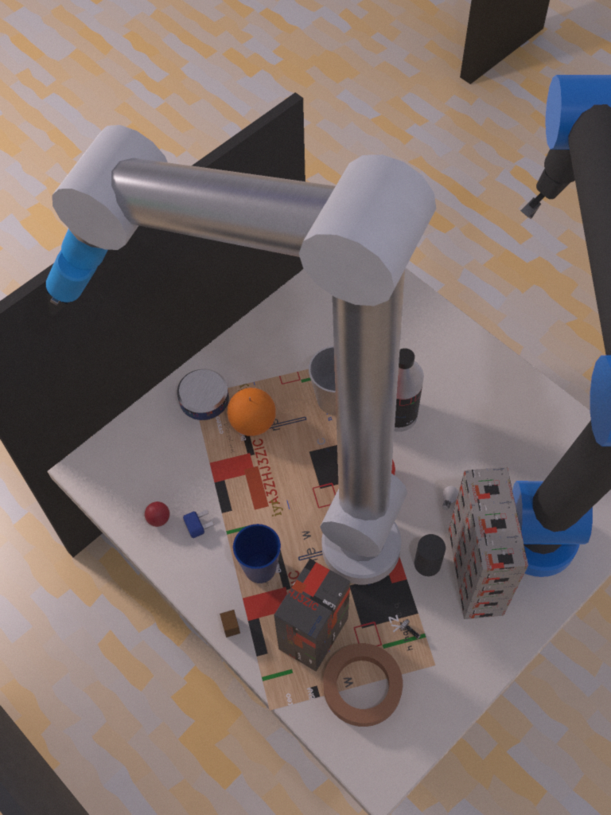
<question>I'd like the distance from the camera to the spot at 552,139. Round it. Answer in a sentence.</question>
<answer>Looking through the camera, the spot at 552,139 is about 1.3 m away.</answer>
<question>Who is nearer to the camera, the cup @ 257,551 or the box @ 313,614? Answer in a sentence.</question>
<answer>Between the cup @ 257,551 and the box @ 313,614, the one more in the foreground is the box.</answer>
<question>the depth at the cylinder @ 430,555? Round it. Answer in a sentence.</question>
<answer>In this image, the depth of the cylinder @ 430,555 is roughly 1.5 m.</answer>
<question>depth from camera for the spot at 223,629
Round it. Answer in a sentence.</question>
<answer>Looking through the camera, the spot at 223,629 is about 1.5 m away.</answer>
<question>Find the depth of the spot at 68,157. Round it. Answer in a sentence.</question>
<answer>The depth of the spot at 68,157 is 2.9 m.</answer>
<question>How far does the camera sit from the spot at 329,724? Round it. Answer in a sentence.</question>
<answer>The spot at 329,724 has a depth from the camera of 1.5 m.</answer>
